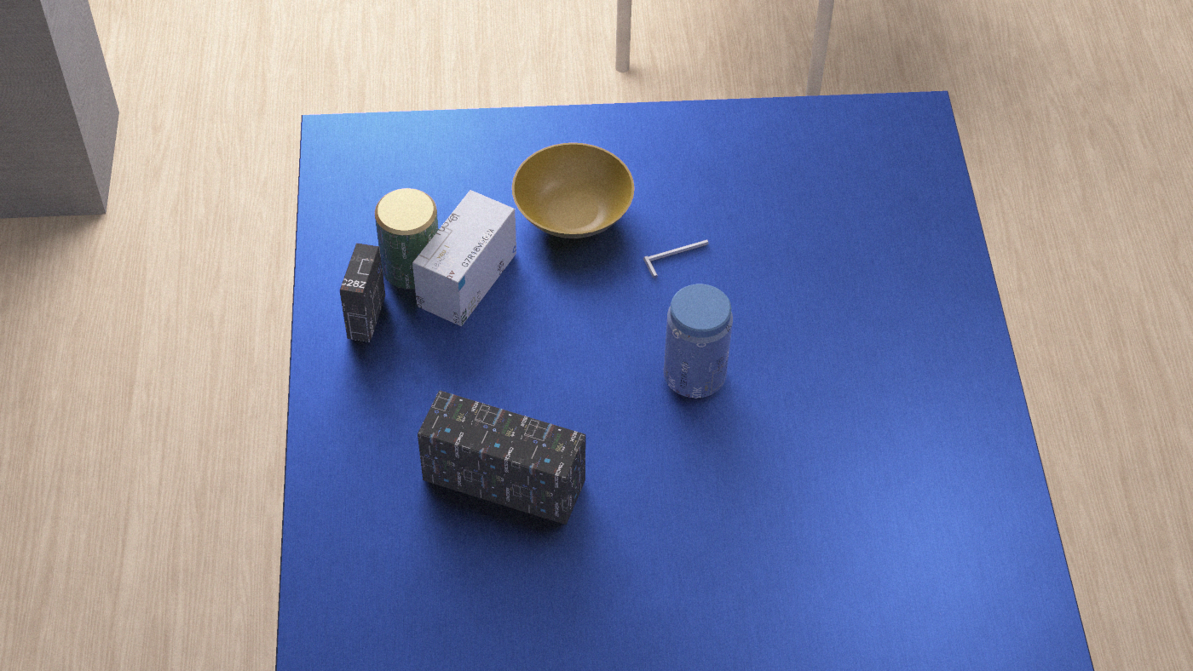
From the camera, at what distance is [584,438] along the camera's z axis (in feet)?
6.53

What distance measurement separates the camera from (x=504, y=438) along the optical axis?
1.99 metres

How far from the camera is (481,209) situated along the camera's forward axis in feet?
7.22

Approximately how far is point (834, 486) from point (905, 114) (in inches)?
23.74

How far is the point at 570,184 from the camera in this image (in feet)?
7.66

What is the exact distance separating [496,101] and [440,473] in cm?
163.2

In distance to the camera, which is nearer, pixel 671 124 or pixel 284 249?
pixel 671 124

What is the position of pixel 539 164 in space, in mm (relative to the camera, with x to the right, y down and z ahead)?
(-72, -217, 2319)

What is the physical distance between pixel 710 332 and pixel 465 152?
0.51 metres

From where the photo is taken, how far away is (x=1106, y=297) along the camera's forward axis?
3273mm

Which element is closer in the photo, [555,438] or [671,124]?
[555,438]

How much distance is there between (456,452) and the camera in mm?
1993

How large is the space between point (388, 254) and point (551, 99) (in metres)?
1.43

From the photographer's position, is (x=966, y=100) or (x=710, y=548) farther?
(x=966, y=100)

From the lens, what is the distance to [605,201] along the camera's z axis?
2316mm

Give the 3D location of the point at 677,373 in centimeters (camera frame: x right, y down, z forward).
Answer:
(9.3, 4.4, 210.8)

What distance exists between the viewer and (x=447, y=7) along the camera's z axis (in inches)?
146.17
